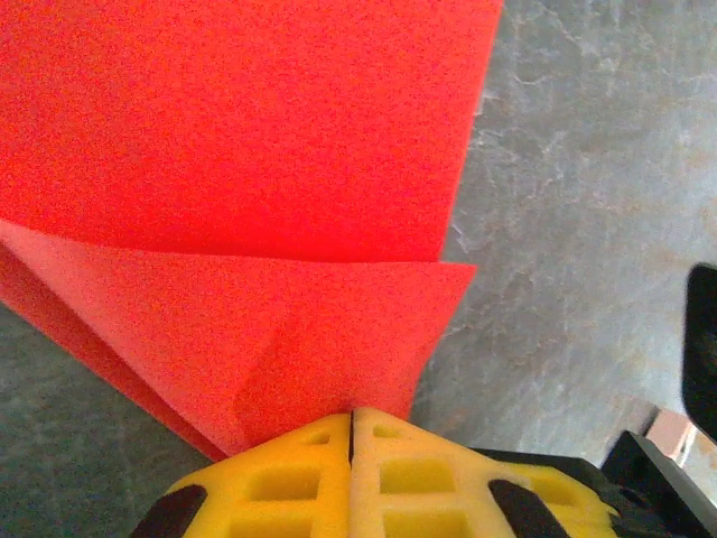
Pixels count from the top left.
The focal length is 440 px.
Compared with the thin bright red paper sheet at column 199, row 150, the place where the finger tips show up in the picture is lower.
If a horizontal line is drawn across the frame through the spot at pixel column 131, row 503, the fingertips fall above it.
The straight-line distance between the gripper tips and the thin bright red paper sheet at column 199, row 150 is 6 cm.
